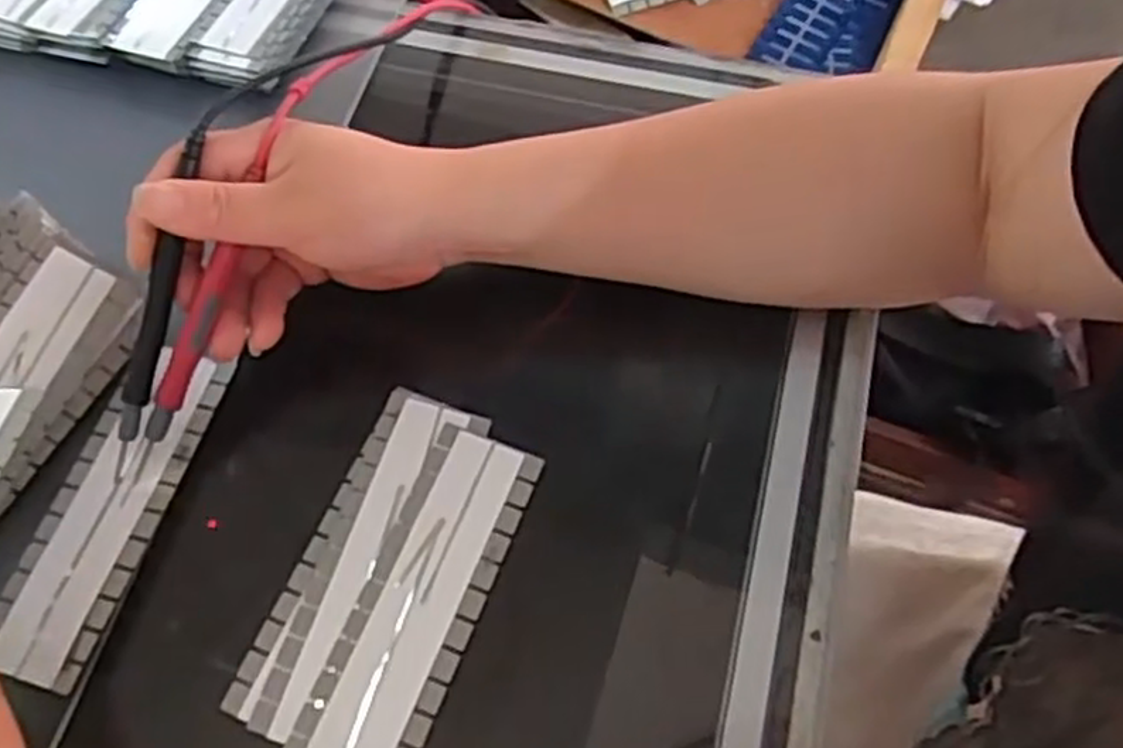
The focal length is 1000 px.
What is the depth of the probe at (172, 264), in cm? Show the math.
Edges: (283, 64), (126, 445)
Actual size ≈ 14.8 cm
Apparent size = √((283 - 126)² + (445 - 64)²) = 412 px
Depth = focal length × actual size / apparent size = 1000 × 14.8 / 412 = 35.9 cm
